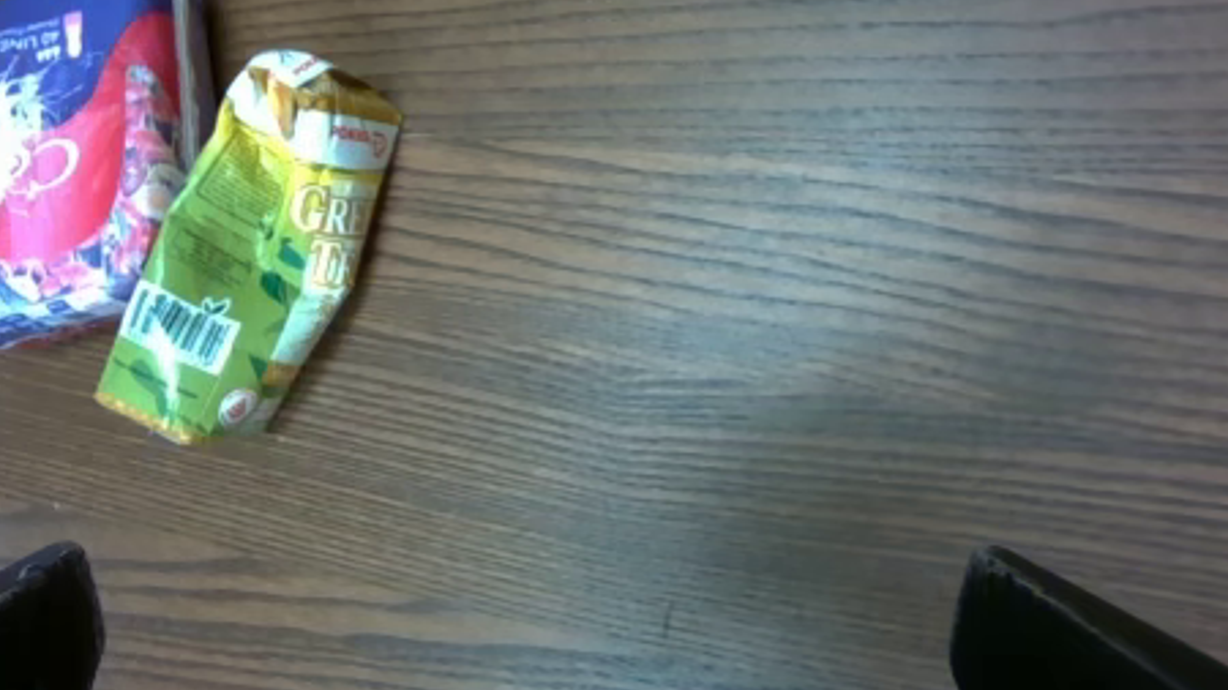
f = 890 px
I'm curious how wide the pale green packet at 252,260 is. About 6.3 cm, judging by the image.
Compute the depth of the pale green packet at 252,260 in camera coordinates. The pale green packet at 252,260 sits about 30.1 cm away.
